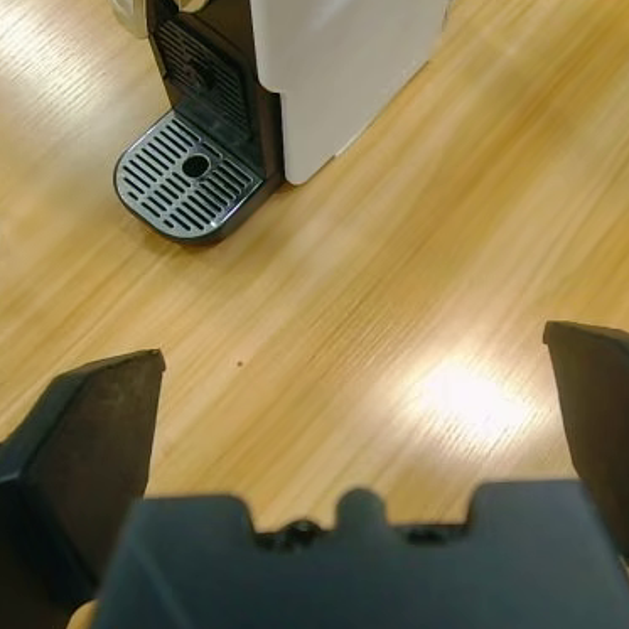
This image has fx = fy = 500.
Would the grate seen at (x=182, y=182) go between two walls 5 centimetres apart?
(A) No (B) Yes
A
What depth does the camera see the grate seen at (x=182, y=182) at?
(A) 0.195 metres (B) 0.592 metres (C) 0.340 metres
C
